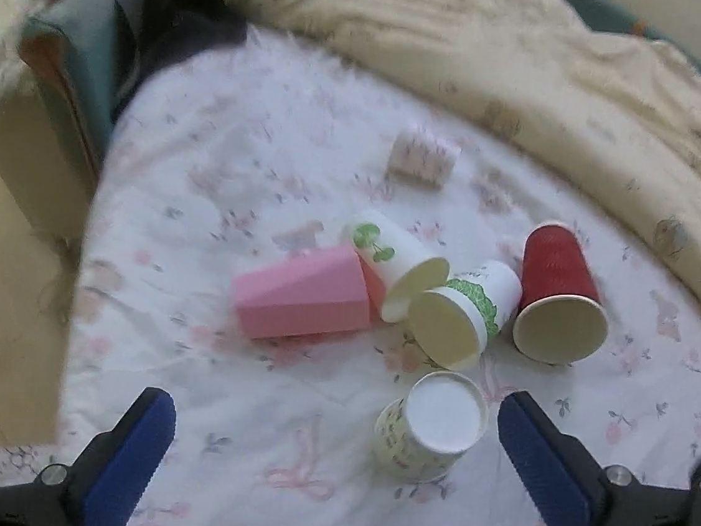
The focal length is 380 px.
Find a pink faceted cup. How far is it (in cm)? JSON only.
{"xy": [302, 295], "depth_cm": 27.4}
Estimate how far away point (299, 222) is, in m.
0.39
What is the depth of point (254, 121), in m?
0.47
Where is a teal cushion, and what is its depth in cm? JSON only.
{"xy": [84, 46], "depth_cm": 33.2}
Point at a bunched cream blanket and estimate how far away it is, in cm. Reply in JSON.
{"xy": [551, 71], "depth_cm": 57.1}
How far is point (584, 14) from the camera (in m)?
0.91
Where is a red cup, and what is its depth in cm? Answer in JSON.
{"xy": [561, 295], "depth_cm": 26.1}
